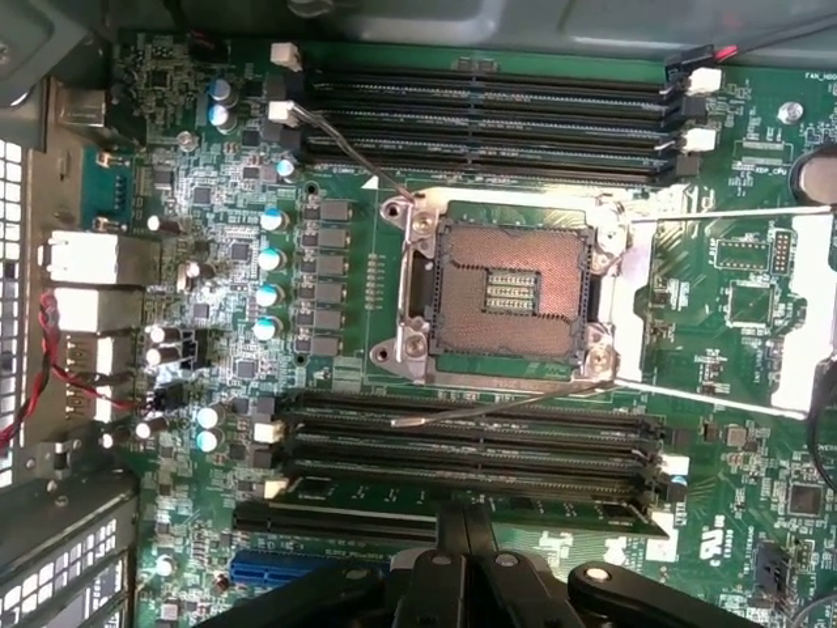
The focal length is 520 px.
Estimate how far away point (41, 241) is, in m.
0.174
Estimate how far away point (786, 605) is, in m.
0.201
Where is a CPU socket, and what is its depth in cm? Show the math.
Location: (539, 293)
Edges: (400, 283), (632, 300)
Size in the image = √((632 - 400)² + (300 - 283)²) = 233 px
True size ≈ 8.7 cm
Distance from the camera = focal length × true size / size in the image = 520 × 8.7 / 233 = 19.4 cm
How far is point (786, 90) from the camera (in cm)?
19.2
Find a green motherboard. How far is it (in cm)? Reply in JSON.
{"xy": [722, 300], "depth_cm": 19.8}
